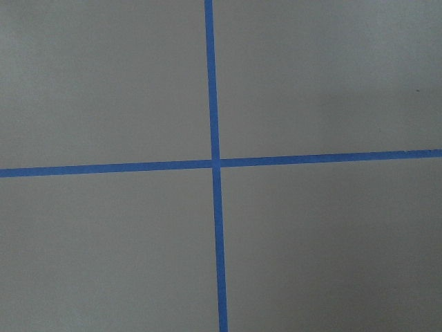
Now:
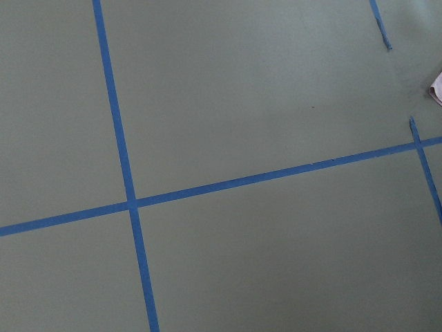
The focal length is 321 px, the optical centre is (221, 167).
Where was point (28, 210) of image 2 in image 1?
[122, 153]
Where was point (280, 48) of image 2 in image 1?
[392, 21]
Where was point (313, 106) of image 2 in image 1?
[418, 90]
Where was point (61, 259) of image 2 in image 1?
[146, 202]
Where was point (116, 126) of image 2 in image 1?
[210, 85]
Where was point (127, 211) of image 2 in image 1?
[210, 169]
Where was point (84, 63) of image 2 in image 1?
[188, 17]
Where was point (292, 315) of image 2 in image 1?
[357, 300]
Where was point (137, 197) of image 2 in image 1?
[221, 157]
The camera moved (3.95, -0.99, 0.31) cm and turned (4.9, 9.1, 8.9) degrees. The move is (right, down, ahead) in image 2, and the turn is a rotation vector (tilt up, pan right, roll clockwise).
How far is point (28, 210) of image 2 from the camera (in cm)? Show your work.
Match in image 1: (122, 153)
Lens distortion: small
Without the rotation = (122, 153) rotated by (-4.9, -9.1, -8.9) degrees = (64, 201)
Disparity in x = 64 - 28 = 36 px
Pixels from centre = 64 - 221 = -157 px
Depth = (focal length * move right - pixels from centre * move ahead) / disparity = (321 * 3.95 - (-157) * 0.31) / 36 = (1267.95 - (-48.67)) / 36 = 1316.62 / 36 = 36.6 cm
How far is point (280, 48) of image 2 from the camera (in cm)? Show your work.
Match in image 1: (392, 21)
Lens distortion: small
Without the rotation = (392, 21) rotated by (-4.9, -9.1, -8.9) degrees = (307, 42)
Disparity in x = 307 - 280 = 27 px
Pixels from centre = 307 - 221 = 86 px
Depth = (focal length * move right - pixels from centre * move ahead) / disparity = (321 * 3.95 - 86 * 0.31) / 27 = (1267.95 - 26.66) / 27 = 1241.29 / 27 = 46.0 cm
